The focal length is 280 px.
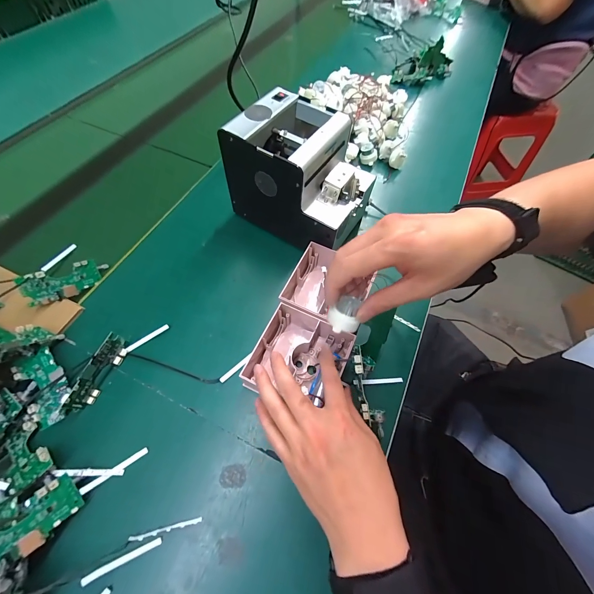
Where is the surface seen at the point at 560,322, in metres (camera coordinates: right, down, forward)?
(1.077, 0.104, 1.122)

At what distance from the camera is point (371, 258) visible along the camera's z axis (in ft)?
0.723

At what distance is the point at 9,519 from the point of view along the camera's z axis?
0.798 ft

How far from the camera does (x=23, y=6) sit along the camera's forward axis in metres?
0.799

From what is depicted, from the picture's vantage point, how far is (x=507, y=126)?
1.077 meters

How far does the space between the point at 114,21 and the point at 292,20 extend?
25.07 inches

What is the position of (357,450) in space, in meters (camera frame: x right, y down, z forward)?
(0.049, 0.125, 0.226)

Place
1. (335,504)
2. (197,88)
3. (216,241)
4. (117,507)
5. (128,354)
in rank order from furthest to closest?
(197,88) > (216,241) > (128,354) > (117,507) > (335,504)

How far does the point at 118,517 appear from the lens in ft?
0.889

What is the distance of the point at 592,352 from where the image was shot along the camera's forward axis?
0.229 meters

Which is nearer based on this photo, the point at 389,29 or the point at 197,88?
the point at 197,88

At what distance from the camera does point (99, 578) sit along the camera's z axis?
249 millimetres

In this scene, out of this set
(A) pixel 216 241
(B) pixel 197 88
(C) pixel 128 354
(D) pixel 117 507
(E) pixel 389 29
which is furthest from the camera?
(E) pixel 389 29

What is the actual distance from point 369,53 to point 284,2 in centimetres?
66.4

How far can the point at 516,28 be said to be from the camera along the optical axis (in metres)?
0.842

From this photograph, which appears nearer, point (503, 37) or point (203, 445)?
point (203, 445)

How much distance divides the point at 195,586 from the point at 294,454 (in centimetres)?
15.4

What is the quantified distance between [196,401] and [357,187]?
1.139 ft

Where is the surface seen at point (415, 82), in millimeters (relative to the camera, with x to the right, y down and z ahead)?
(290, -527, 668)

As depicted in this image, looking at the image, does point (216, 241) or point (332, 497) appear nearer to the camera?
point (332, 497)

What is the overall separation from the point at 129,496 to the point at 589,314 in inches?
62.38

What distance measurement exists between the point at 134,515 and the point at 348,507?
0.692ft

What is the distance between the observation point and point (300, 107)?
0.380 m
